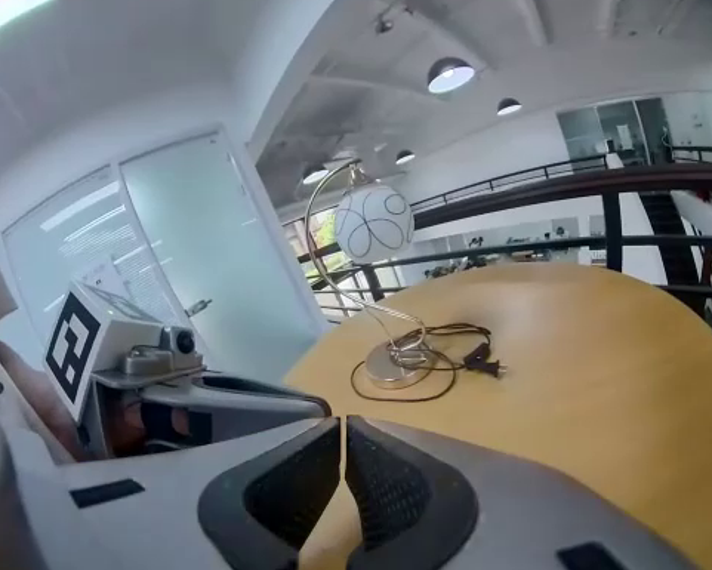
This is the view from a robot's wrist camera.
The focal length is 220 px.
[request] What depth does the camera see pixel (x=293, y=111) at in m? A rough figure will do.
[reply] 3.4 m
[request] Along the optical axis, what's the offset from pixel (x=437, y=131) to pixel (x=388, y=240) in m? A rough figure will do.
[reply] -4.4 m
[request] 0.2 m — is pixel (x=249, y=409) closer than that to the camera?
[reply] Yes
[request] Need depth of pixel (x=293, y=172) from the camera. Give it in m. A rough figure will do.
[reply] 4.2 m
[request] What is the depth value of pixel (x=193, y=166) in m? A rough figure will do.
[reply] 1.5 m
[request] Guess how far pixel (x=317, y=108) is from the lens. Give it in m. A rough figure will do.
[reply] 3.5 m
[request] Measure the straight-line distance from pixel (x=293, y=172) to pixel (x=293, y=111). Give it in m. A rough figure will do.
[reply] 1.1 m
